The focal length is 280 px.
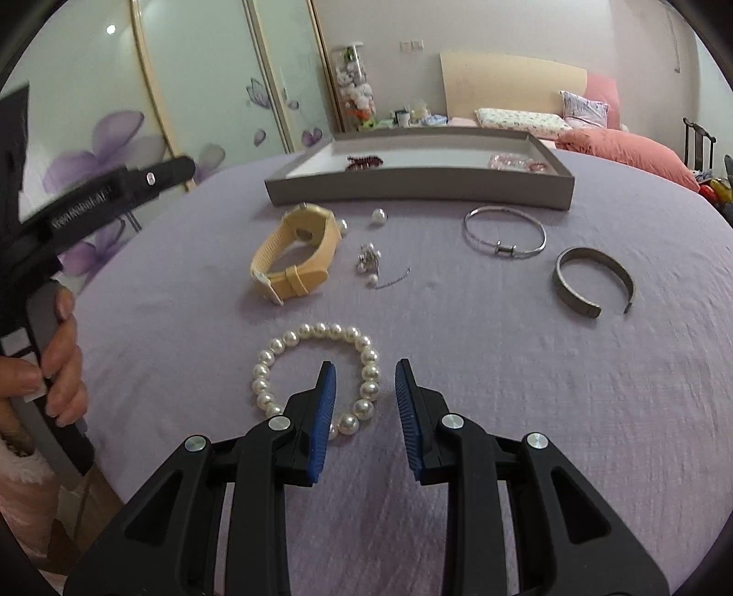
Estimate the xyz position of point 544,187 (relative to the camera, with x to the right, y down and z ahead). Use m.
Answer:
(0.158, -0.098, 0.202)

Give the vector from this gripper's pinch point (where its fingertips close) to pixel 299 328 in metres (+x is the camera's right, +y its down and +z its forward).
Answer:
(-0.042, -0.018, 0.037)

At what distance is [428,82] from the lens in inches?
65.23

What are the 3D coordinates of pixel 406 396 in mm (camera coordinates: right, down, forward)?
(14, 34, 94)

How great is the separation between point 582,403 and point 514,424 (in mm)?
38

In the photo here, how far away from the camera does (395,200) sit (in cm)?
26.4

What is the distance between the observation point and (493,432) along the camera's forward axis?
4.05 inches

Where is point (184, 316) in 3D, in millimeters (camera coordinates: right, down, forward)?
(-150, 15, 199)

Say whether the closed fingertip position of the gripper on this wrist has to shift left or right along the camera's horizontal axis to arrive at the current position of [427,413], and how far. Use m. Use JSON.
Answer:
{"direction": "right", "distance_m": 0.018}

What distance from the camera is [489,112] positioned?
1.51 meters

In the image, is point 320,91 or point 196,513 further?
point 320,91

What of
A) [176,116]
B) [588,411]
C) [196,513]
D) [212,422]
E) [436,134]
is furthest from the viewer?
[176,116]

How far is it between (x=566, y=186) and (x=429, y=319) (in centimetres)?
18.5

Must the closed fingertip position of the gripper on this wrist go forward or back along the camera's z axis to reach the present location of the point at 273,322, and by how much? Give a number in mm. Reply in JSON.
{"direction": "forward", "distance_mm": 45}

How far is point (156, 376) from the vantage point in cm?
15.7

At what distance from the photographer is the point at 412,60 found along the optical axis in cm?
155.4

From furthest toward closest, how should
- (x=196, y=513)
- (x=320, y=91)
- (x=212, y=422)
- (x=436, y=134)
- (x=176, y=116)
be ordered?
(x=320, y=91)
(x=176, y=116)
(x=436, y=134)
(x=212, y=422)
(x=196, y=513)

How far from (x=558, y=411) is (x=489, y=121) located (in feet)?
6.17

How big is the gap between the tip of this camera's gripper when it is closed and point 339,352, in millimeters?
26

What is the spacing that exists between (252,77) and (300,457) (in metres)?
1.66

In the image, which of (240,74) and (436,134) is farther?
(240,74)

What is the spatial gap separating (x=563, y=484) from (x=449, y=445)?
36mm

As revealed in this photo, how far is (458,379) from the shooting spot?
0.410 ft

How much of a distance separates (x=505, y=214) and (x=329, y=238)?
15.3 cm

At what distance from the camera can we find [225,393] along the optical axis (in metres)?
0.14

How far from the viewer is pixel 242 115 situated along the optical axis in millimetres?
1077

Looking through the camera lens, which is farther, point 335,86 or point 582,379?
point 335,86
